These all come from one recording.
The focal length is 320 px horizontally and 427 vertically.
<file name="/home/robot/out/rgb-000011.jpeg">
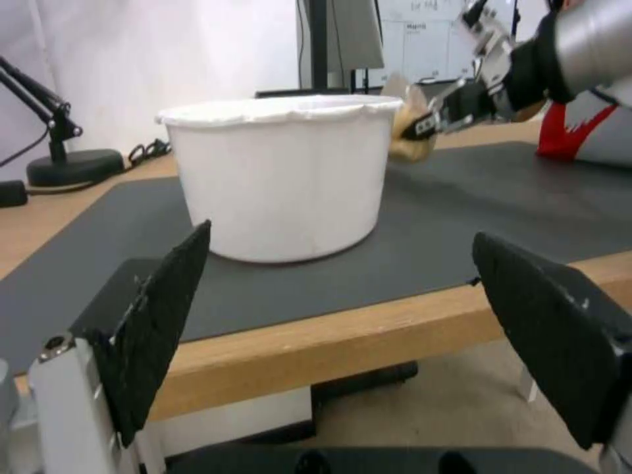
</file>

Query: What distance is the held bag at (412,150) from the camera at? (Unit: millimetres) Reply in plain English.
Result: From the lens, the held bag at (412,150) is about 435 mm away.
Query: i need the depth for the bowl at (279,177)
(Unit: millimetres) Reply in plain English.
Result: From the viewpoint of this photo, the bowl at (279,177) is 239 mm away.
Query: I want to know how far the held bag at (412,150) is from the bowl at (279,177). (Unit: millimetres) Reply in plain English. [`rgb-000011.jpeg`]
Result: The Euclidean distance from the held bag at (412,150) to the bowl at (279,177) measures 258 mm.
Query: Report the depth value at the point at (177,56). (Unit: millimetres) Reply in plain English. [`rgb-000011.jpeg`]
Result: From the lens, the point at (177,56) is about 715 mm away.
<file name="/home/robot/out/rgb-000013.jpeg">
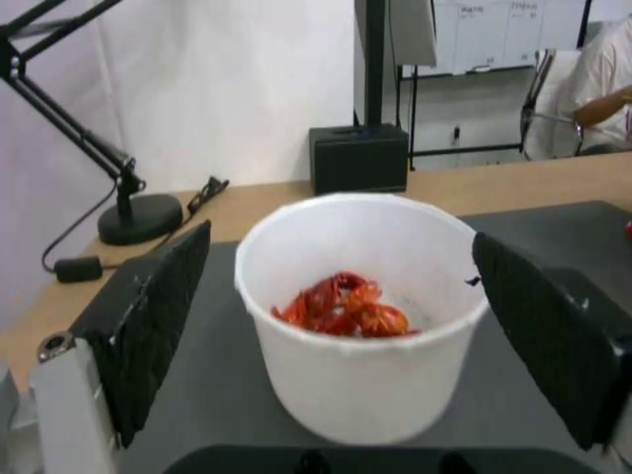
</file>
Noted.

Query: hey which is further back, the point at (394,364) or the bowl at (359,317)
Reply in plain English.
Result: Between the point at (394,364) and the bowl at (359,317), the greater distance from the camera belongs to the bowl at (359,317).
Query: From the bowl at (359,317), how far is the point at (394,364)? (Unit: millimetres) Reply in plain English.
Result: A straight line from the bowl at (359,317) to the point at (394,364) would be 102 mm long.
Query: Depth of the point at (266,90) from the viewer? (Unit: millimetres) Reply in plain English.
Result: From where the picture was taken, the point at (266,90) is about 716 mm away.
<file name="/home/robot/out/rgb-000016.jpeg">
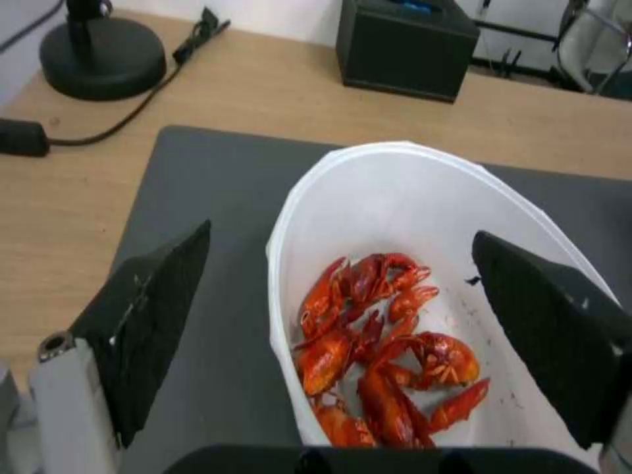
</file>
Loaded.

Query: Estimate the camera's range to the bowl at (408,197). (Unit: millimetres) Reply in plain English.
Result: From the viewpoint of this photo, the bowl at (408,197) is 282 mm away.
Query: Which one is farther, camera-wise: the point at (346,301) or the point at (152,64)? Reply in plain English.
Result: Of the pair the point at (346,301) and the point at (152,64), the one farther out is the point at (152,64).
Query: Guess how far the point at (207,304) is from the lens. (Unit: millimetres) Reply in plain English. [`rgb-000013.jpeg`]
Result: Seen from the camera, the point at (207,304) lies at a depth of 409 mm.
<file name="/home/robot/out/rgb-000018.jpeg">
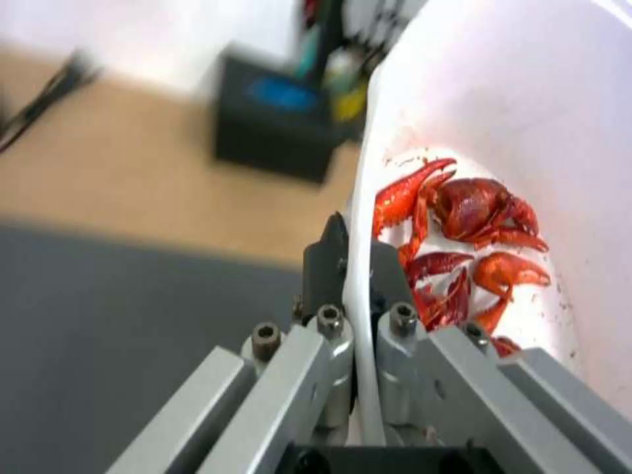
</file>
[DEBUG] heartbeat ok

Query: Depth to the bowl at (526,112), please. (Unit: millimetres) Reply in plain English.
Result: In camera coordinates, the bowl at (526,112) has a depth of 201 mm.
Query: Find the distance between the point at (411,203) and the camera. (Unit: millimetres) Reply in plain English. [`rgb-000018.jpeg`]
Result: From the lens, the point at (411,203) is about 196 mm away.
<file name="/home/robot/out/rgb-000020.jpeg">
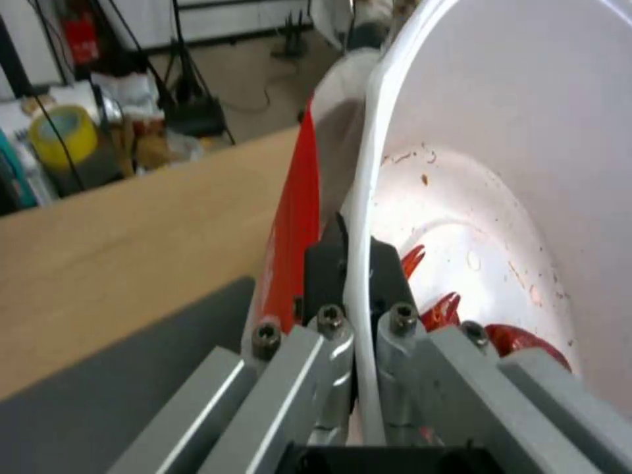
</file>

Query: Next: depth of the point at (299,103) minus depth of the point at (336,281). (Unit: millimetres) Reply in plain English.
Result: Taking the point at (336,281) as the reference, the point at (299,103) is farther away by 2212 mm.
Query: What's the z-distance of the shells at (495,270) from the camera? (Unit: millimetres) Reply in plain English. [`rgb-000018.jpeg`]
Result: The z-distance from the camera to the shells at (495,270) is 202 mm.
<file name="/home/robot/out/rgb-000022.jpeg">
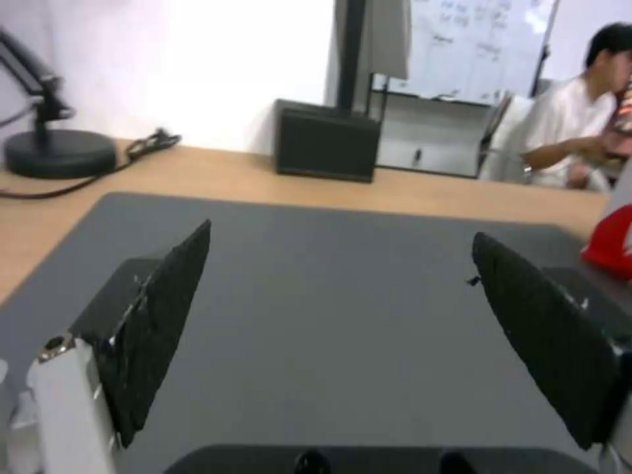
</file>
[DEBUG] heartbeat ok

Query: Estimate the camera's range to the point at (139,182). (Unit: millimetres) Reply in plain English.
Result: The distance from the camera to the point at (139,182) comes out to 485 mm.
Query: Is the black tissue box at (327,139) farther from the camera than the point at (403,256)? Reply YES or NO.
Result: YES.
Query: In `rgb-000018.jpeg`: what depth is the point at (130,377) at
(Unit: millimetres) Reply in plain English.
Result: The point at (130,377) sits 365 mm from the camera.
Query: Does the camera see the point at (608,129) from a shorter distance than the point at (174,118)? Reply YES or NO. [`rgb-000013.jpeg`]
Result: NO.
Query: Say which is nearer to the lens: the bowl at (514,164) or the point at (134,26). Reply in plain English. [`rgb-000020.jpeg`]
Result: Of the bowl at (514,164) and the point at (134,26), the lower depth value goes to the bowl at (514,164).
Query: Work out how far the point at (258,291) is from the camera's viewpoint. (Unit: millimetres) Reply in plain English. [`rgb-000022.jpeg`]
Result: The distance from the camera to the point at (258,291) comes out to 315 mm.
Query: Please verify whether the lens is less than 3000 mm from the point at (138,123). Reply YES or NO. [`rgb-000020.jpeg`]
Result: YES.
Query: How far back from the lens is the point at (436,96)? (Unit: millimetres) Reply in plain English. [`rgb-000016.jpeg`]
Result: The depth of the point at (436,96) is 533 mm.
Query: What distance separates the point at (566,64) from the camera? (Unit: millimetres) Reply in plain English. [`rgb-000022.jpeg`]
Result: In camera coordinates, the point at (566,64) has a depth of 2972 mm.
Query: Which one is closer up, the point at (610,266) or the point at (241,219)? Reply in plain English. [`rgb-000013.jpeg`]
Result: Of the two, the point at (610,266) and the point at (241,219), the one nearest the camera is the point at (610,266).
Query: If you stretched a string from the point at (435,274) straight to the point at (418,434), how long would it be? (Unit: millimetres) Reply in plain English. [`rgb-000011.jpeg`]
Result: The point at (435,274) and the point at (418,434) are 962 mm apart.
